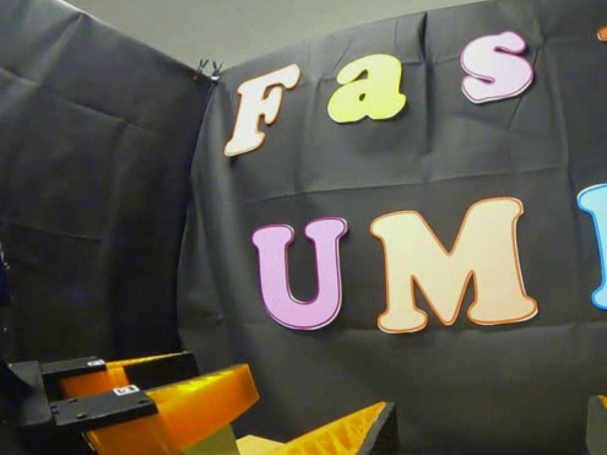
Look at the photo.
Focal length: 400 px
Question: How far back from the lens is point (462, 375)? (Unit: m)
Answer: Approximately 0.697 m.

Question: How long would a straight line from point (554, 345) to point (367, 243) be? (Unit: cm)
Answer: Roughly 47.2 cm.

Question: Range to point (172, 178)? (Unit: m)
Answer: Around 1.410 m.

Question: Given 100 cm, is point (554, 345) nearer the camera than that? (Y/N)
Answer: Y.

